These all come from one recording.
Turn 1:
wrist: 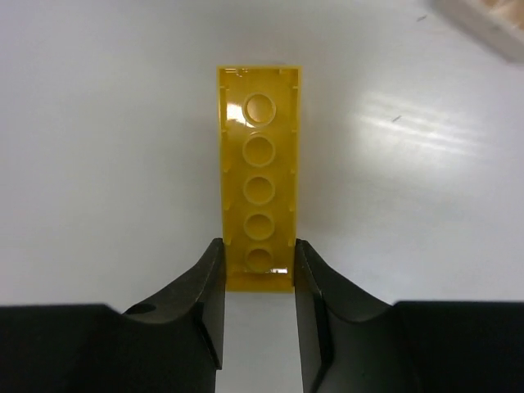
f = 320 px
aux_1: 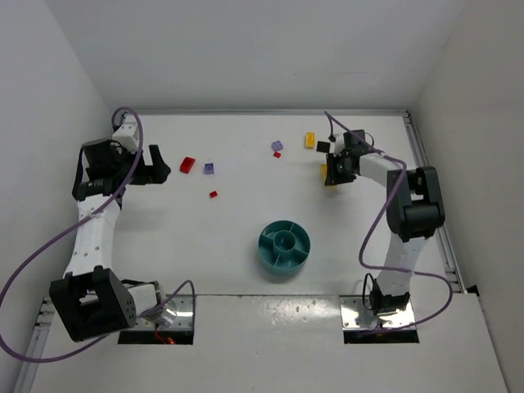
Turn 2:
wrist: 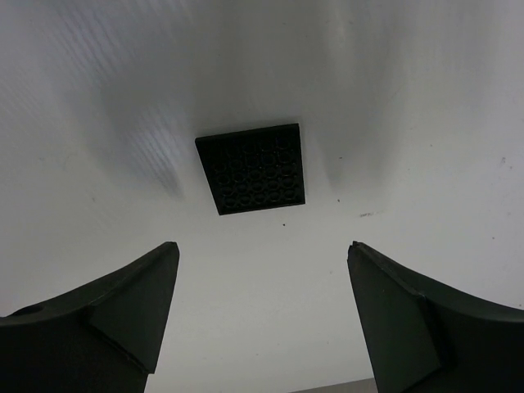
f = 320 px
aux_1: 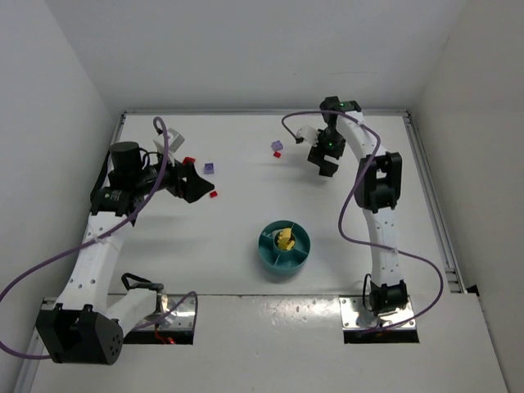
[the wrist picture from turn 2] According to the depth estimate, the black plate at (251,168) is sixteen centimetres from the camera.
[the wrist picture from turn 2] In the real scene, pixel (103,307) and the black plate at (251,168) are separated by ten centimetres, point to point.
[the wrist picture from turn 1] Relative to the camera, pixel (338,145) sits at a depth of fifteen centimetres.
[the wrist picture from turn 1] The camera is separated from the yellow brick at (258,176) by thirteen centimetres.
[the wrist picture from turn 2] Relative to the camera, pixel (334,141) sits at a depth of sixteen centimetres.
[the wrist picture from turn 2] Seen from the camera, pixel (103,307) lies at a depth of eight centimetres.
